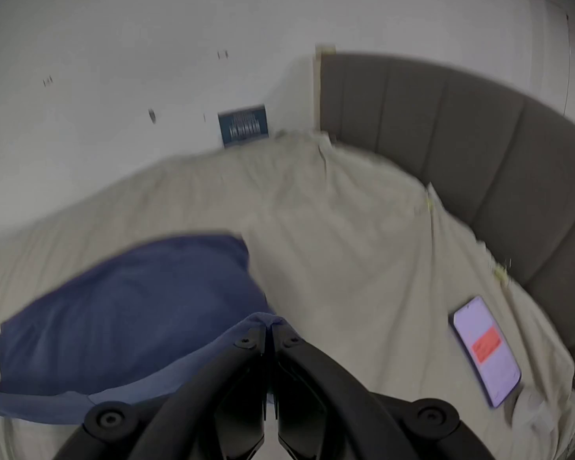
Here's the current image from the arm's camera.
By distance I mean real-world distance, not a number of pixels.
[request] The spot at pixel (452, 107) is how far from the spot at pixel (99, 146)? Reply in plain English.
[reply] Measured in 3D, the distance from the spot at pixel (99, 146) to the spot at pixel (452, 107) is 97.8cm.
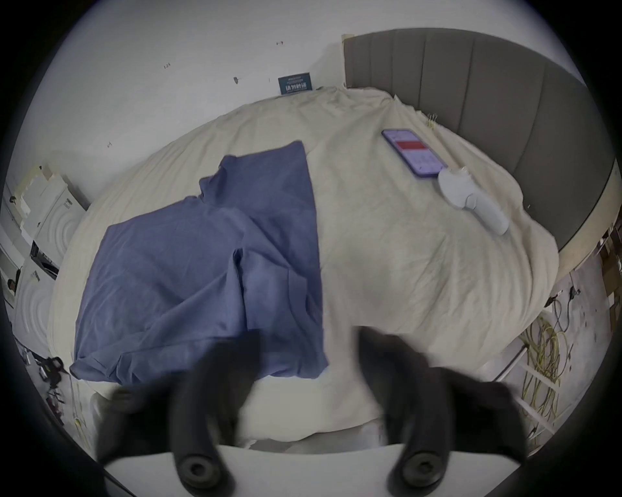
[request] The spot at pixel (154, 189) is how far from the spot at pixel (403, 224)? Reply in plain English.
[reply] Measured in 3D, the distance from the spot at pixel (403, 224) to the spot at pixel (154, 189) is 60.2cm.
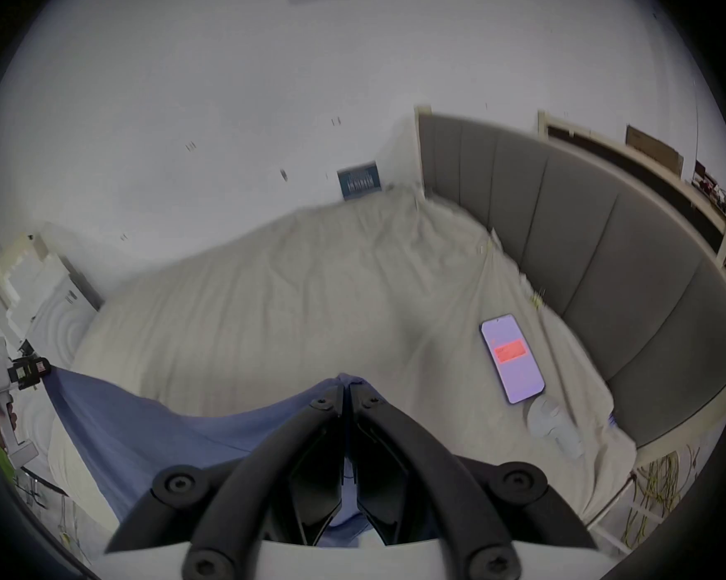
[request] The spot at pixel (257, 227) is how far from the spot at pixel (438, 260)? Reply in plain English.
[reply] Measured in 3D, the distance from the spot at pixel (438, 260) to the spot at pixel (257, 227) is 83.2cm.
